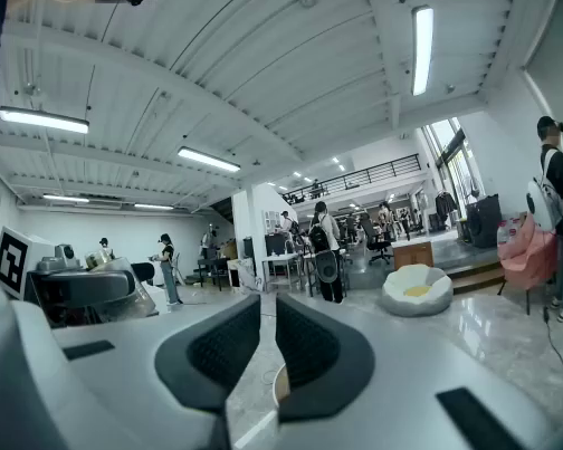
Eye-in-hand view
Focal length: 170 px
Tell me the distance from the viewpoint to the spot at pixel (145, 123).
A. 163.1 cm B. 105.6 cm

A

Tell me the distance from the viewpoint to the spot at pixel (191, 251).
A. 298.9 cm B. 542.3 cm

B

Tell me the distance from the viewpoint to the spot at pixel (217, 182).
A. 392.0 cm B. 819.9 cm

A

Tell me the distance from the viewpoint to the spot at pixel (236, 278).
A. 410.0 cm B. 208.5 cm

A

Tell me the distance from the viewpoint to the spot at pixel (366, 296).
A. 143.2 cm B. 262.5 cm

B

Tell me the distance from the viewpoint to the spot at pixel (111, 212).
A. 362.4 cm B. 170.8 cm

A

